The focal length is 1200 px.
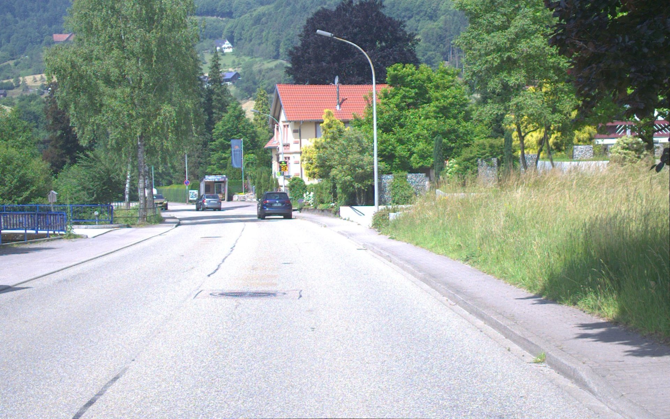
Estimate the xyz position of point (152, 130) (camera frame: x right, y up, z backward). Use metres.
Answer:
(-9.00, 3.70, -59.60)

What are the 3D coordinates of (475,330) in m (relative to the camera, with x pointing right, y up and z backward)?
(1.55, -1.35, -13.04)

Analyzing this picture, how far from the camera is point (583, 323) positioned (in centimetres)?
1244

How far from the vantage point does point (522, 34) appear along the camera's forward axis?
38466 mm

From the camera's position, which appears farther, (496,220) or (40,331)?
(496,220)

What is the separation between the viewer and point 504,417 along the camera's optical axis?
8077mm

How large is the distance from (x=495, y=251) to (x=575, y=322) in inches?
360

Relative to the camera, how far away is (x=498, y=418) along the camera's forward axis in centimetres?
792

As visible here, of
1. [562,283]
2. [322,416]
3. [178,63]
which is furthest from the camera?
[178,63]

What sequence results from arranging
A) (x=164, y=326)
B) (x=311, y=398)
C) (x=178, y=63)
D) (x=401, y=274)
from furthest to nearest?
1. (x=178, y=63)
2. (x=401, y=274)
3. (x=164, y=326)
4. (x=311, y=398)

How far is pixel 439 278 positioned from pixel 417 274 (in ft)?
8.54

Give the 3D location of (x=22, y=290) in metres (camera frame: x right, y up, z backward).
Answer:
(-5.14, -1.39, -19.77)

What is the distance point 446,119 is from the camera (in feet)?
236

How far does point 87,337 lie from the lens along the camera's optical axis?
12568mm

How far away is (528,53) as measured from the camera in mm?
39087

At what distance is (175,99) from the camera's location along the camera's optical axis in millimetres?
60505

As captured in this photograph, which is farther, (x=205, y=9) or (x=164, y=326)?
(x=205, y=9)

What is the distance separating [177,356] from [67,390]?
6.15ft

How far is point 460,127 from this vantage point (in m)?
72.0

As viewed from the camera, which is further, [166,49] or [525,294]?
[166,49]

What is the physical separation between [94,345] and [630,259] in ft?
19.9

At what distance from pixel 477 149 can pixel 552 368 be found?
54.0 m

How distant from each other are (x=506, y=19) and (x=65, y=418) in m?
32.9
